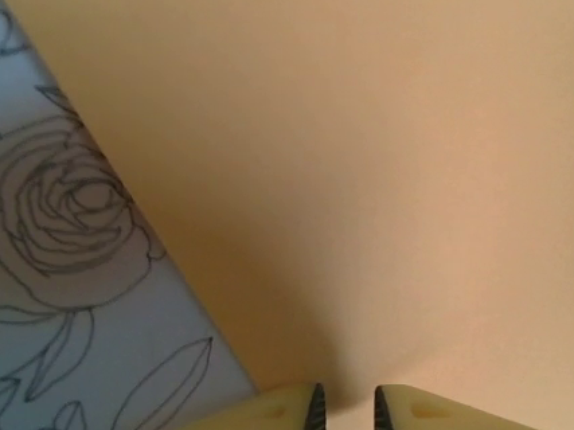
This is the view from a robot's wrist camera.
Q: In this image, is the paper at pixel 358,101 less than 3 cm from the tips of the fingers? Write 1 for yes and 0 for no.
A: 0
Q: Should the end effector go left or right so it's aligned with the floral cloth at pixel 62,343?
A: left
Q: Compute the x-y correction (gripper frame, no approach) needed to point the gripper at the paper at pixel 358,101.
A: 0.1 cm to the right; 5.0 cm up
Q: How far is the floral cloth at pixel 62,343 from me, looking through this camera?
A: around 7.1 cm
